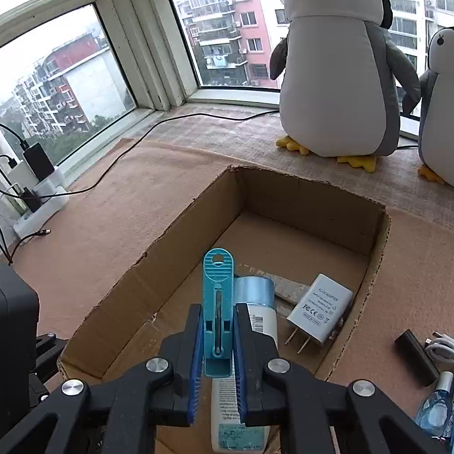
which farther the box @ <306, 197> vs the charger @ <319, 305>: The box.
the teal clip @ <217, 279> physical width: 1.2 centimeters.
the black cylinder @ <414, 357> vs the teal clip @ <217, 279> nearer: The teal clip.
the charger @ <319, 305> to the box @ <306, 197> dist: 10.5 centimeters.
